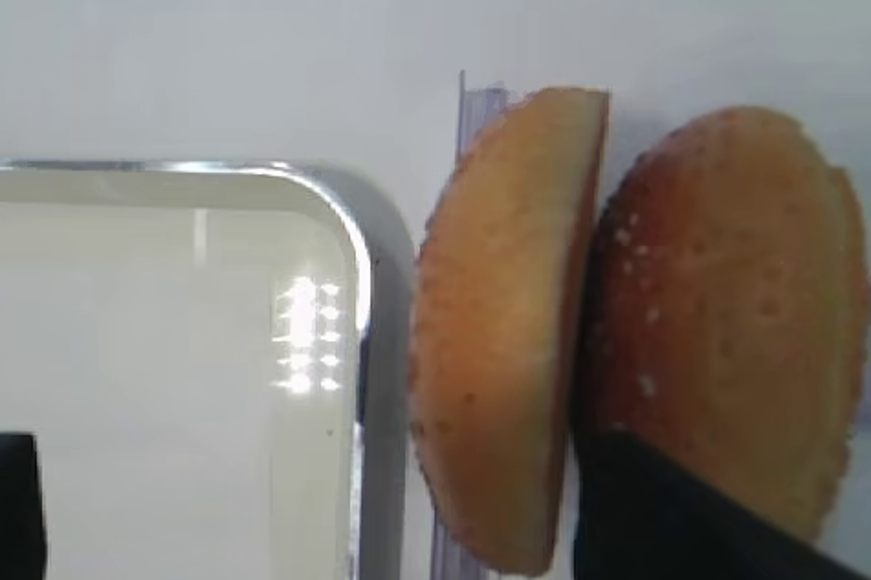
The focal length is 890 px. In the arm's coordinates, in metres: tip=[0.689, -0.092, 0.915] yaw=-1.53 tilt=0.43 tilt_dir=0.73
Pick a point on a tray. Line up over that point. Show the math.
Tray: at (186, 323)
Spot straight below the gripper: (435, 378)
Gap right in the picture ≈ -0.073 m
Gap up in the picture ≈ 0.013 m
Picture right, in the arm's axes = (cos(yaw), sin(yaw)) = (cos(-1.53), sin(-1.53)) = (0.041, -0.999)
Picture up, in the arm's axes = (-sin(yaw), cos(yaw)) = (0.999, 0.041)
Move = gap right × picture right + gap up × picture up = -0.073 × (0.041, -0.999) + 0.013 × (0.999, 0.041) = (0.010, 0.073) m
New position = tip + move = (0.689, -0.092) + (0.010, 0.073) = (0.699, -0.019) m
Distance to move = √(0.010² + 0.073²) = 0.074 m
Lined up before moving (within 0.02 m)? 0.074 ≥ 0.02, so no
